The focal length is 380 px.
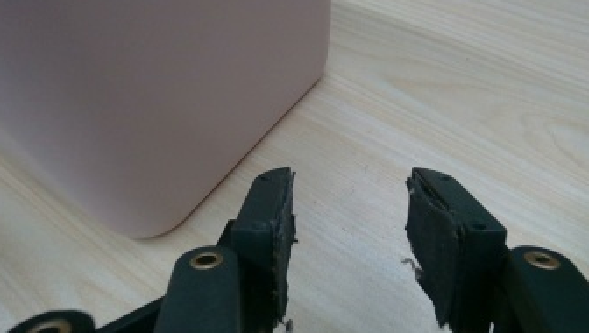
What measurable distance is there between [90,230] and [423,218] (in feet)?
0.459

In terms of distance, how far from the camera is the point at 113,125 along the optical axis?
0.386ft

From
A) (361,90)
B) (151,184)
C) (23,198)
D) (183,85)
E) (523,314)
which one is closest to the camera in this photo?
(523,314)

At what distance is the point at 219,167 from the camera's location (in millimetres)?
172

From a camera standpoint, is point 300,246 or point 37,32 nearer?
point 37,32

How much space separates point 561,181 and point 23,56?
205 mm

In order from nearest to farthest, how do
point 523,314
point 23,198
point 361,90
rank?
point 523,314
point 23,198
point 361,90

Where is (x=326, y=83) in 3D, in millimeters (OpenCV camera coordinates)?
(19, -48, 219)

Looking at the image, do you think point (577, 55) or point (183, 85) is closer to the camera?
point (183, 85)

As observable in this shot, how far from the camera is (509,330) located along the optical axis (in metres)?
0.065

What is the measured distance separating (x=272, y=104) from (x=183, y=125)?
0.209 ft

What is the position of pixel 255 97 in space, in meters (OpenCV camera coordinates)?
(-0.017, -0.031, 0.171)

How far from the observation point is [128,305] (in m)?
0.145

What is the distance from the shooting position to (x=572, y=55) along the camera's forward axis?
22.8 cm

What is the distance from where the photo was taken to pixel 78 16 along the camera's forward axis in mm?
77

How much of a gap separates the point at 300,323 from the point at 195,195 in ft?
0.225

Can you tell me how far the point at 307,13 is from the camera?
0.572ft

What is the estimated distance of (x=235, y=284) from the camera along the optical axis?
6.4 centimetres

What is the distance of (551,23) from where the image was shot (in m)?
0.248

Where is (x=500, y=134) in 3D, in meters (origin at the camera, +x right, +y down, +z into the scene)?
(0.107, -0.017, 0.191)

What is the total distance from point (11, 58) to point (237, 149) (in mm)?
106

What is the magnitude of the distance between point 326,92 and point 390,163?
5.9cm
